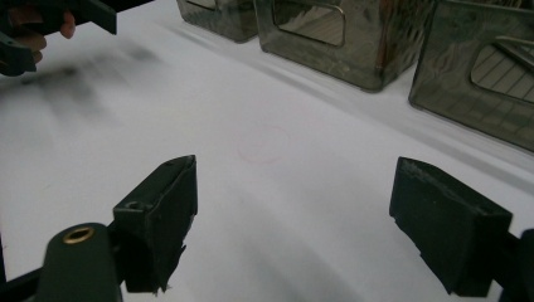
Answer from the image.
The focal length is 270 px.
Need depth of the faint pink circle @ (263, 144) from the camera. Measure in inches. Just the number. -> 8.0
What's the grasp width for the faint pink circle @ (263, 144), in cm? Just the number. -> 3.8
